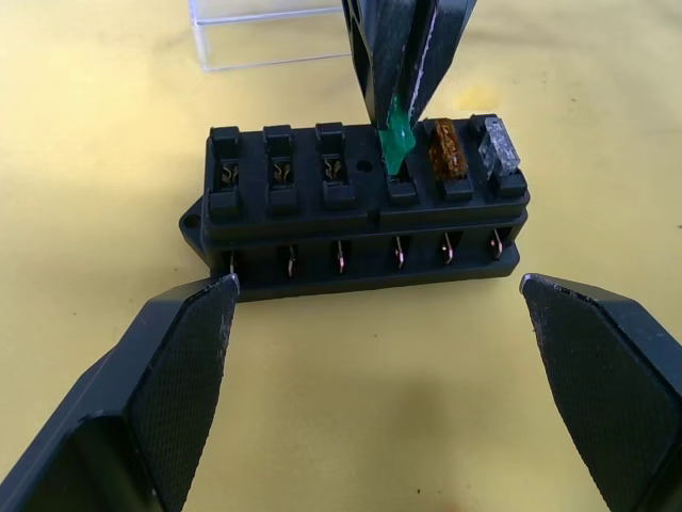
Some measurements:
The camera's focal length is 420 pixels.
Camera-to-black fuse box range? About 12.4 cm from the camera.
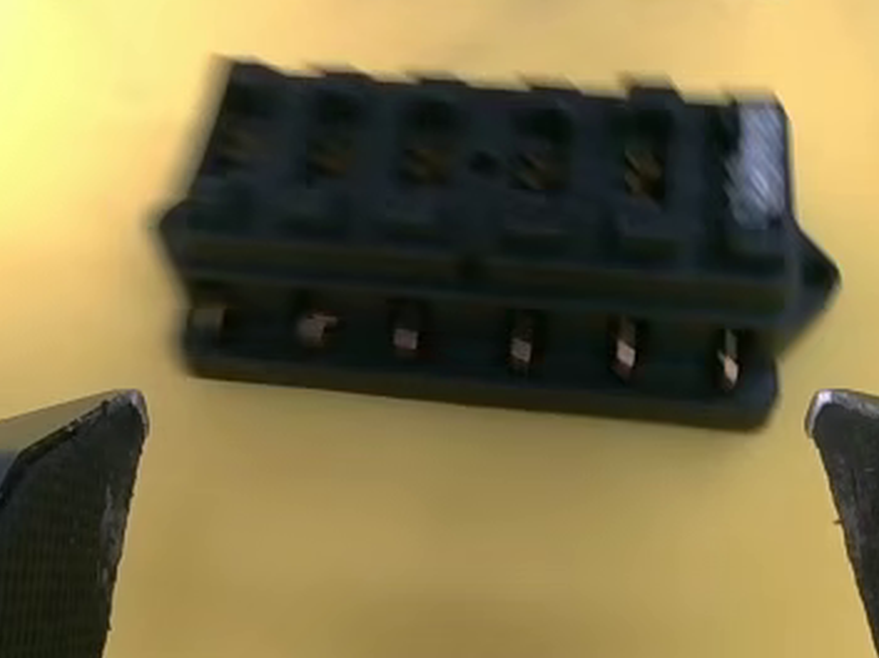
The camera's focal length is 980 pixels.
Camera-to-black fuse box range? About 14.4 cm from the camera.
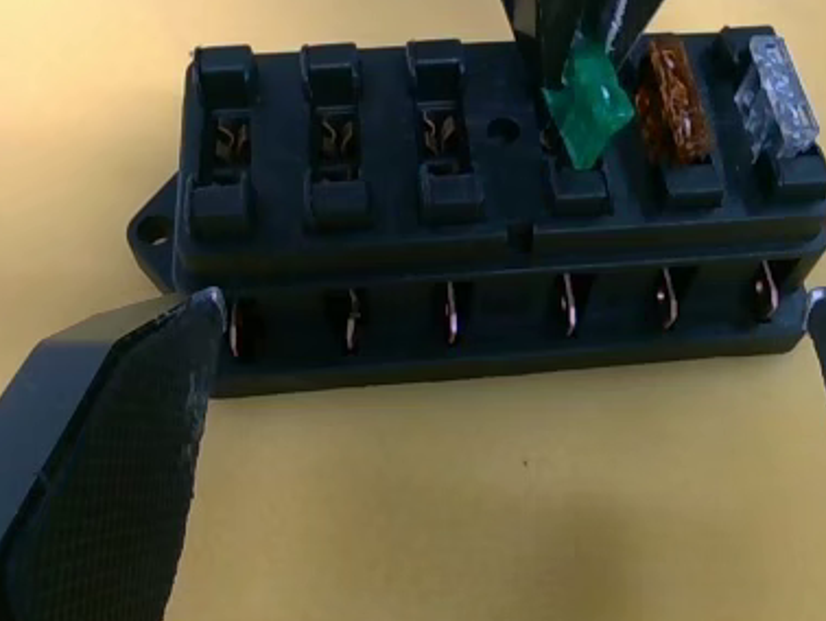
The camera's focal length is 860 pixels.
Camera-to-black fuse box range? About 12.6 cm from the camera.
